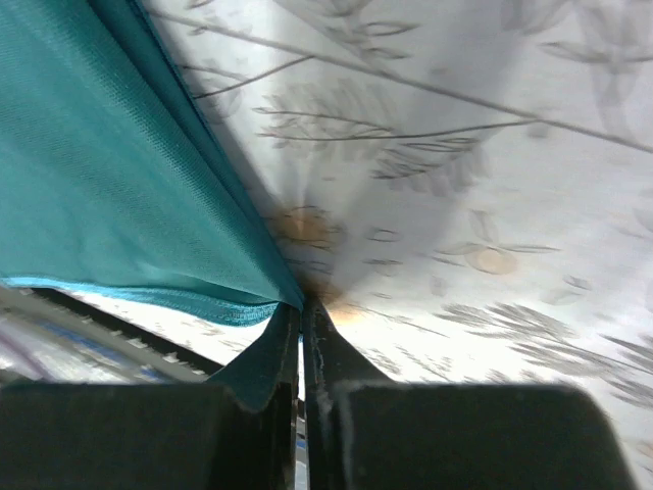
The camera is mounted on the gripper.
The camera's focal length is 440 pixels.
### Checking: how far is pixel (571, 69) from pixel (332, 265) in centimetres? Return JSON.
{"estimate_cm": 7.8}

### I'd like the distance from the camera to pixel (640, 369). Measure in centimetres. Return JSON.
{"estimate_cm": 11.4}

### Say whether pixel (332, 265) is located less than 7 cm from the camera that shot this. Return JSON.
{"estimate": false}

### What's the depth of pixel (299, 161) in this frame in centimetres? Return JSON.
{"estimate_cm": 10.1}

